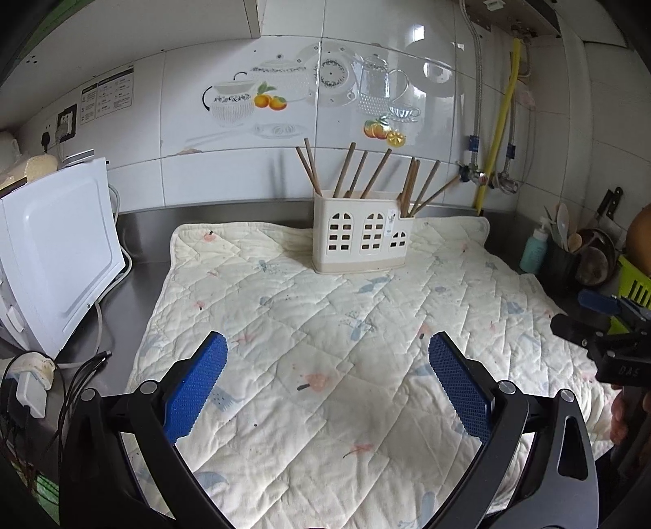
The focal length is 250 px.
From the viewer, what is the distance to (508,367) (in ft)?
0.845

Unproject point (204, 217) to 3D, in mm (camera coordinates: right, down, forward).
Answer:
(-256, -96, 470)

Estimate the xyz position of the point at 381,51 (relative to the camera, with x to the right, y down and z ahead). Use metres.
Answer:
(0.113, -0.452, 0.384)

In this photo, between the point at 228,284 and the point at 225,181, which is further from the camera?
the point at 225,181

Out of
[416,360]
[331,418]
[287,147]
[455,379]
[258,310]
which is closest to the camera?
[455,379]

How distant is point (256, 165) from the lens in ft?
1.521

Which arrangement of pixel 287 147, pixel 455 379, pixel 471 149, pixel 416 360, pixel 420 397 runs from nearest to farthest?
pixel 455 379
pixel 420 397
pixel 416 360
pixel 287 147
pixel 471 149

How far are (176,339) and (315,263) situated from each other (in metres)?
0.280

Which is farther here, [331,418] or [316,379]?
[316,379]

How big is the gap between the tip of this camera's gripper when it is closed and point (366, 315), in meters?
0.241

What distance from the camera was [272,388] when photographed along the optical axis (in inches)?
9.42

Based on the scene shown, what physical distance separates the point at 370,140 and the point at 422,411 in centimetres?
49.2

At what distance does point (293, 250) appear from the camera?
1.704 ft

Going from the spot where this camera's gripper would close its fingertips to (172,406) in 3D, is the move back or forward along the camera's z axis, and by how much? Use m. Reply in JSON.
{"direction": "back", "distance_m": 0.072}

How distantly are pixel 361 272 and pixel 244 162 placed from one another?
1.045ft

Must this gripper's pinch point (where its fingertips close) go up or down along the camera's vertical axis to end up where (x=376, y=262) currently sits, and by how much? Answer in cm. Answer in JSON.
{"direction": "up", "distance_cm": 3.7}

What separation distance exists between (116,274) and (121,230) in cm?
12.4

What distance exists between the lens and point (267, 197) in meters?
0.500

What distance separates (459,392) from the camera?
76 millimetres

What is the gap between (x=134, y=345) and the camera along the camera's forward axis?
26.9 cm

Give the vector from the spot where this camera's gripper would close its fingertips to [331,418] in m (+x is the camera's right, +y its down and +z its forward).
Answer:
(0.003, 0.118, 0.084)

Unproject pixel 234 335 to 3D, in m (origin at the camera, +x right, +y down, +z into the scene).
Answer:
(-0.123, 0.095, 0.306)

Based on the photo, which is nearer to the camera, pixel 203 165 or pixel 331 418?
pixel 331 418

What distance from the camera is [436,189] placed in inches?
22.21

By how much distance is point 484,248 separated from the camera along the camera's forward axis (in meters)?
0.644

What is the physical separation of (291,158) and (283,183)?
0.055 m

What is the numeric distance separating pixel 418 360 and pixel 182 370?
10.98 inches
